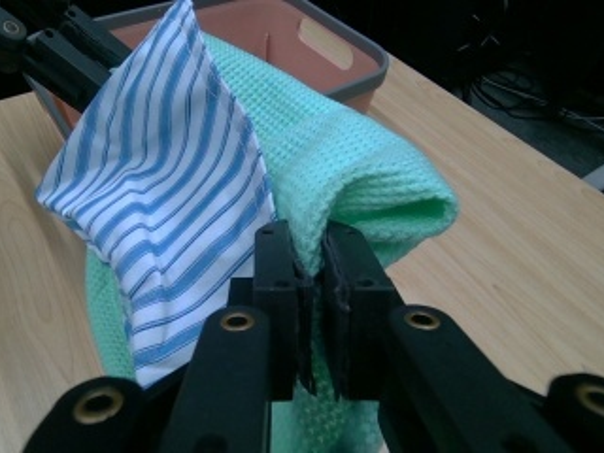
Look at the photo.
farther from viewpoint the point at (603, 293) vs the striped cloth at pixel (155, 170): the point at (603, 293)
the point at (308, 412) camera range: 0.088 m
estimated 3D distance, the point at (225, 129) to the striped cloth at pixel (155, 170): 0.038 m
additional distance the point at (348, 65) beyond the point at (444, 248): 0.058 m
